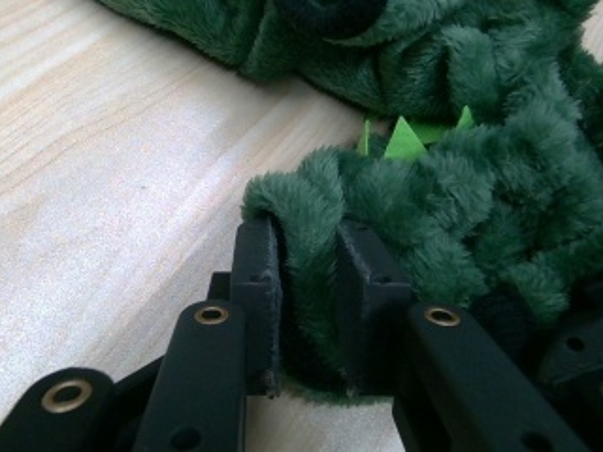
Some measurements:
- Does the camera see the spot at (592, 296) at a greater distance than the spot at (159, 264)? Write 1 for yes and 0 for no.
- 0
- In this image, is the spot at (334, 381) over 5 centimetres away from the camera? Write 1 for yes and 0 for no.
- 1
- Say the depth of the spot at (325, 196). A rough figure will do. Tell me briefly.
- 8 centimetres.
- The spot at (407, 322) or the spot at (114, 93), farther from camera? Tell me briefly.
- Farther: the spot at (114, 93)
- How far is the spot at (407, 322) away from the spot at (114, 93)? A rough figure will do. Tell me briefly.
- They're about 11 centimetres apart.
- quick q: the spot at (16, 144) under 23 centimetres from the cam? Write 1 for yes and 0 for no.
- 1
